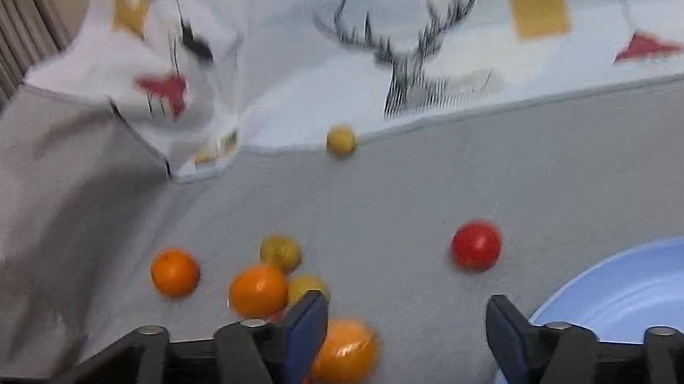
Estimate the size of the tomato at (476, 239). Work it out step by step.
Physical size ≈ 3.3 cm
Endpoints: (471, 271), (480, 220)
Apparent size = √((480 − 471)² + (271 − 220)²) = 52 px
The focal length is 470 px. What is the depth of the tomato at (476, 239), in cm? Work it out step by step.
Distance = focal length × physical size ÷ apparent size = 470 × 3.3 ÷ 52 = 29.8 cm
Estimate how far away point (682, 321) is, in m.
0.218
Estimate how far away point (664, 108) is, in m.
0.351
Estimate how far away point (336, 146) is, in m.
0.414
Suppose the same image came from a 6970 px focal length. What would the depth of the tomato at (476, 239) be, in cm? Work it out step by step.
Distance = focal length × physical size ÷ apparent size = 6970 × 3.3 ÷ 52 = 442.3 cm
